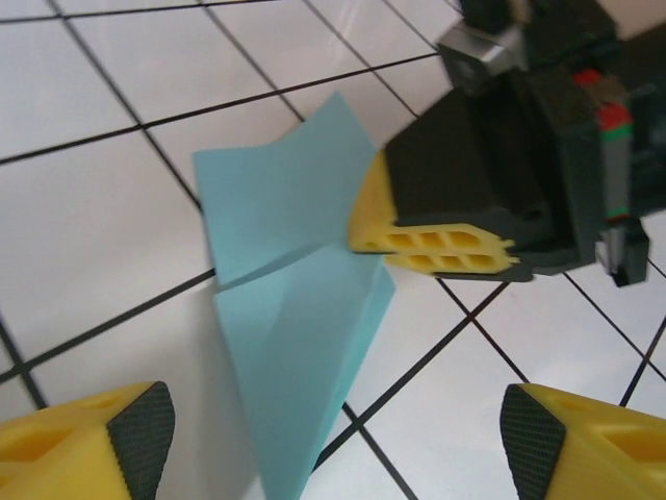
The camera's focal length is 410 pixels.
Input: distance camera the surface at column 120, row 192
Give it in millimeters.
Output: The estimated depth of the surface at column 120, row 192 from the camera is 210mm.
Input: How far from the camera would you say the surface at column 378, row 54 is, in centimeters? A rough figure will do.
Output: Looking through the camera, the surface at column 378, row 54 is about 36cm away.
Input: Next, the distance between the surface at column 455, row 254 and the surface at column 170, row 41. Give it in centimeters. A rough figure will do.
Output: Measured in 3D, the distance from the surface at column 455, row 254 to the surface at column 170, row 41 is 25cm.
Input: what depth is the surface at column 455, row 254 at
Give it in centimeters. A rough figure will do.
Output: From the viewpoint of this photo, the surface at column 455, row 254 is 15cm away.
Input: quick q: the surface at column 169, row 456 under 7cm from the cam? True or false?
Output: false
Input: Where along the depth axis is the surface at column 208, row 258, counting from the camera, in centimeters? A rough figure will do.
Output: Relative to the camera, the surface at column 208, row 258 sits at a depth of 21cm.
